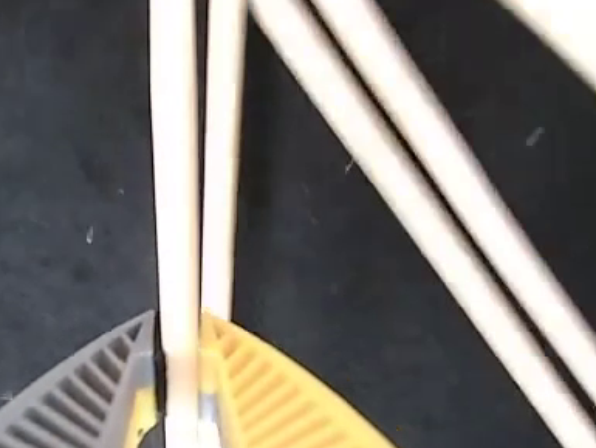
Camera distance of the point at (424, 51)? 0.139 meters
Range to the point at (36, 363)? 0.160 meters
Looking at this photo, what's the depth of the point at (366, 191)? 0.145 meters
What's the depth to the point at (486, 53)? 0.138 meters
